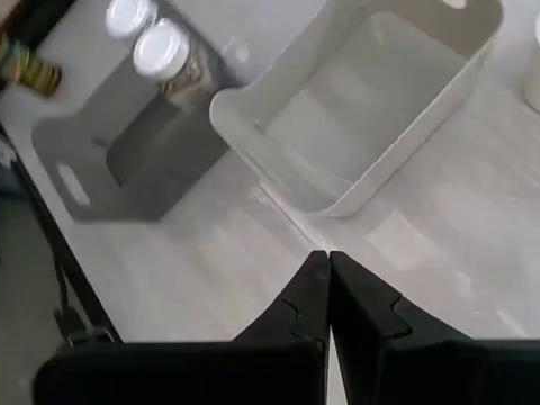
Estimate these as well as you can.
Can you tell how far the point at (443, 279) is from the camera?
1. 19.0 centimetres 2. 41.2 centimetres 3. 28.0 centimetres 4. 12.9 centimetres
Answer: 3. 28.0 centimetres
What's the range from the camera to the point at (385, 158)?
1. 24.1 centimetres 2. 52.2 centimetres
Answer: 1. 24.1 centimetres
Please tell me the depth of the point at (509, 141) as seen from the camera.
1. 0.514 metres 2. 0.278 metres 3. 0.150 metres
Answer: 2. 0.278 metres
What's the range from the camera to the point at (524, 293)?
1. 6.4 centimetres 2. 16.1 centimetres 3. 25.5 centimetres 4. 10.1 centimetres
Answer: 3. 25.5 centimetres
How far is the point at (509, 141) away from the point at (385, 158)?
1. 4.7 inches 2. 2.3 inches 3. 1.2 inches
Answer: 1. 4.7 inches
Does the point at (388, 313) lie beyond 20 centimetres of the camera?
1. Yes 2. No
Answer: 2. No
